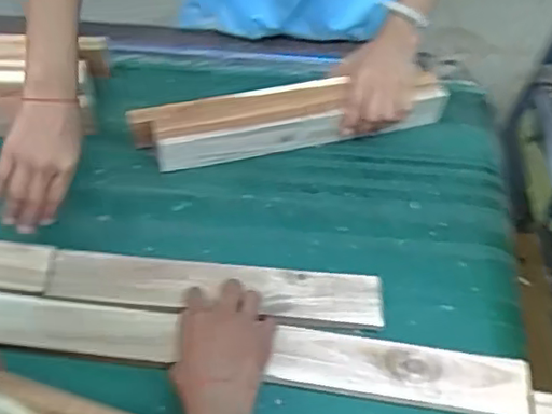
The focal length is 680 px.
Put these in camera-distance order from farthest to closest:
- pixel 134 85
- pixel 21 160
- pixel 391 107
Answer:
1. pixel 134 85
2. pixel 391 107
3. pixel 21 160

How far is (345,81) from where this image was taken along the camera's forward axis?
2.810ft

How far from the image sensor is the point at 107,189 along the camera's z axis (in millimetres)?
821

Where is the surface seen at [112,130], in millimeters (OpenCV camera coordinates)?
(-208, -97, 867)

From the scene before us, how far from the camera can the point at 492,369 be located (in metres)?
0.704

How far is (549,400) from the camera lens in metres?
0.679

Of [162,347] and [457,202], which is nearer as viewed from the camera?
[162,347]

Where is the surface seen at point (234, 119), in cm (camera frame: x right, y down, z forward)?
(-5.0, -10.5, 81.9)

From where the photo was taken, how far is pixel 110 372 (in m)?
0.705

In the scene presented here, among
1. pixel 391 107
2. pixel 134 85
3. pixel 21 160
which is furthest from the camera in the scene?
pixel 134 85

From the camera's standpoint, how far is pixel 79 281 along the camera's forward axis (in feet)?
2.432

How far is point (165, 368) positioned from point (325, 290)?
188mm

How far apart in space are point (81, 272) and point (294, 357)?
25.0 centimetres

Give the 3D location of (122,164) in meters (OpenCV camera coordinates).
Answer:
(-0.189, -0.052, 0.838)

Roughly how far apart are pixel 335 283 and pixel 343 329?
55 mm

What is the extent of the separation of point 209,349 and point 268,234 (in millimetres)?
211

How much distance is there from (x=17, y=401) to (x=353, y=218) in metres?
0.417

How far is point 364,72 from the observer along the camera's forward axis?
87.5cm

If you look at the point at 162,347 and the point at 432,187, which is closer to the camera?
the point at 162,347

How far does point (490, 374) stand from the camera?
70.1 cm

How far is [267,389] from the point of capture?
701mm

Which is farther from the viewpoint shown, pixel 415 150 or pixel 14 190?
pixel 415 150

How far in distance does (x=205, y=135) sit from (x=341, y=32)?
0.267m
